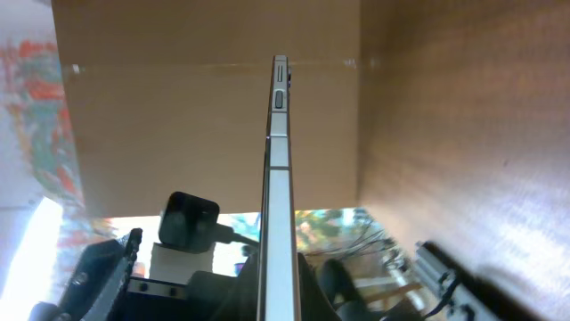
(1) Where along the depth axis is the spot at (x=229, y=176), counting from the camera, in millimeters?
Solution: Roughly 814mm.
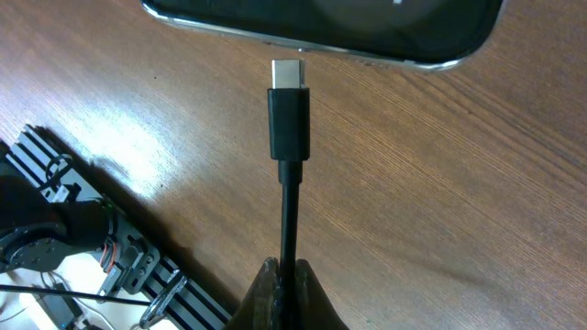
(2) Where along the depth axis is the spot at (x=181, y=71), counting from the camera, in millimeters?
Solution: Roughly 400mm.
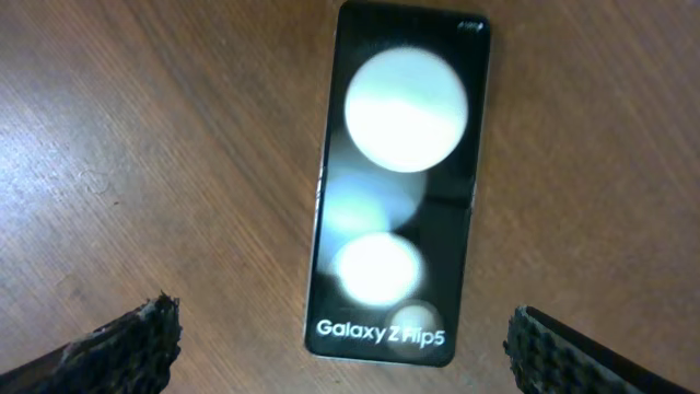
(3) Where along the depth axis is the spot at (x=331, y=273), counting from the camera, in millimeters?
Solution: Roughly 164mm.
